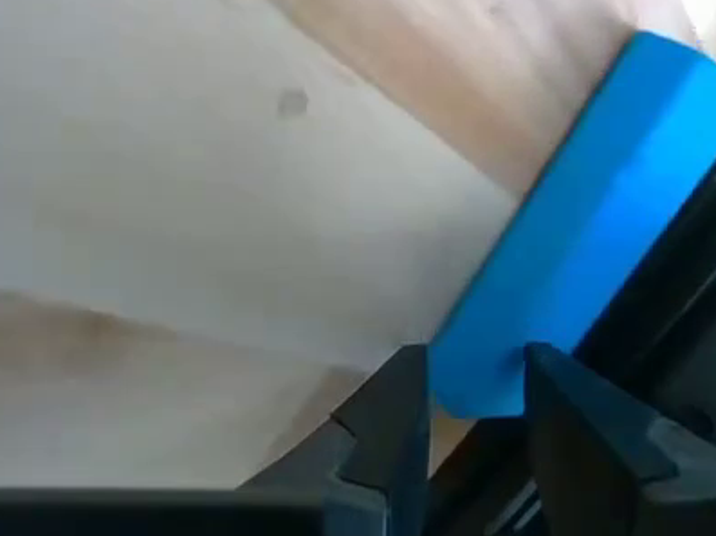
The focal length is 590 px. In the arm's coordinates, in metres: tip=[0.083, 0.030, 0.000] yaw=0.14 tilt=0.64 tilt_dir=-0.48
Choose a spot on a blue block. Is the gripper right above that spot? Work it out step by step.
Blue block: at (666, 110)
Where the gripper would land: (454, 350)
Gap right in the image ≈ 0.038 m
Gap up in the image ≈ 0.041 m
Image right, in the arm's axes = (cos(yaw), sin(yaw)) = (cos(0.14), sin(0.14)) = (0.990, 0.140)
Image up, in the arm's axes = (-sin(yaw), cos(yaw)) = (-0.140, 0.990)
Move = gap right × image right + gap up × image up = 0.038 × (0.990, 0.140) + 0.041 × (-0.140, 0.990) = (0.032, 0.046) m
Target = tip + move = (0.083, 0.030) + (0.032, 0.046) = (0.115, 0.076) m
Distance to move = √(0.032² + 0.046²) = 0.056 m
Lined up (within 0.02 m)? 0.056 ≥ 0.02, so no
